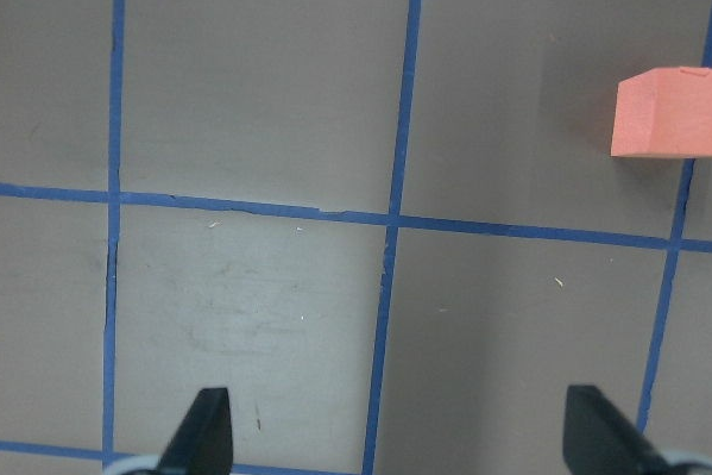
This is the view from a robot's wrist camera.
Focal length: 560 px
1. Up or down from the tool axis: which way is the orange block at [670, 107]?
up
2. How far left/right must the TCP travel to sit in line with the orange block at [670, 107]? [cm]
right by 20.8 centimetres
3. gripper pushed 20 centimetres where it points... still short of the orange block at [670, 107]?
yep
